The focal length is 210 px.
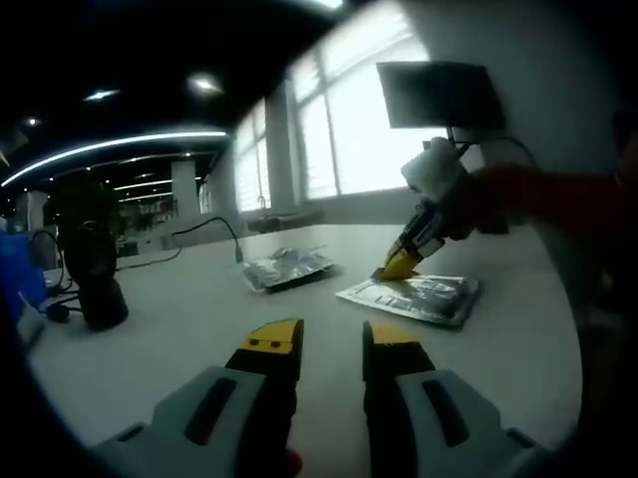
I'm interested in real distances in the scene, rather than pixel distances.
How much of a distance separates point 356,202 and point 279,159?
1.315m

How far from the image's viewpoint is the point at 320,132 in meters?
2.021

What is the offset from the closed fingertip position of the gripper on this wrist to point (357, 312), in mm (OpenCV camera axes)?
(38, 37, 94)

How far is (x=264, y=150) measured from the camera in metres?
2.939

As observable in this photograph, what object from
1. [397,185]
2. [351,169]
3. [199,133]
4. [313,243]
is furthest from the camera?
[199,133]

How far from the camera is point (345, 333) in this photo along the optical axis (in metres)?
0.180

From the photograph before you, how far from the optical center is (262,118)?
2.822 meters

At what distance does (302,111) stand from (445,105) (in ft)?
6.040

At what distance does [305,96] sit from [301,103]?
0.103 m

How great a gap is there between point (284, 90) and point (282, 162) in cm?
97.8

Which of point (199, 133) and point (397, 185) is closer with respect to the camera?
point (397, 185)

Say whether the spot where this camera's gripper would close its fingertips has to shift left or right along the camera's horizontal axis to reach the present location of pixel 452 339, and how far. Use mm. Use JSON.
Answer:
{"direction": "right", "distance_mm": 108}

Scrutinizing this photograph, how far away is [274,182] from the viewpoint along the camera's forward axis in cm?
275.4

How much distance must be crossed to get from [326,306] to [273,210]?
9.240 ft

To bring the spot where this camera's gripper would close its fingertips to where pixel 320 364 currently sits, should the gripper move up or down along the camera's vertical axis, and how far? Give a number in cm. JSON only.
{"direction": "down", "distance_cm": 5.1}

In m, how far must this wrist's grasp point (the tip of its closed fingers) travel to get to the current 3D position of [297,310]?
0.129

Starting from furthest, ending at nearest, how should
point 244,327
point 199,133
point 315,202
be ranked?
point 199,133 → point 315,202 → point 244,327

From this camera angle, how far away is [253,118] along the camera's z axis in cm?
304.7

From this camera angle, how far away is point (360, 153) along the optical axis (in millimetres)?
1708

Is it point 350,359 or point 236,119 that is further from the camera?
point 236,119

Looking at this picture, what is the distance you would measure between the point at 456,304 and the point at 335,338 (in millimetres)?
132

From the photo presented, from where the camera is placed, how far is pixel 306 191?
241.1 cm

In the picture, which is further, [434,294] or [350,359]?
[434,294]

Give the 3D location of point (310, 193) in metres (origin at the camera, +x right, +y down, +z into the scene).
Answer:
(-0.169, -0.439, 2.358)

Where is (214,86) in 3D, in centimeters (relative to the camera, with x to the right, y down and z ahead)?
(-160.1, -211.8, 218.5)

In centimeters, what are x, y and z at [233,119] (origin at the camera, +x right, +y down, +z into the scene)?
(-171.9, -210.9, 327.8)

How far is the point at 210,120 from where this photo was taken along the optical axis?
3.032 meters
